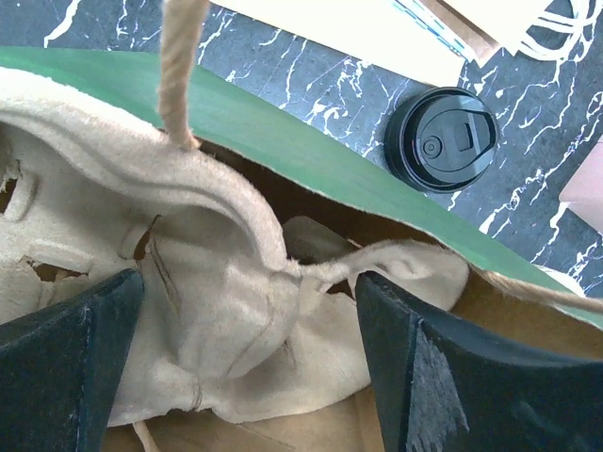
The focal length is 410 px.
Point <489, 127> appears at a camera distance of 34.6 cm.
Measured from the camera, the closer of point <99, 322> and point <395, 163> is point <99, 322>.
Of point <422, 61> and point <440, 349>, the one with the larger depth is point <422, 61>.
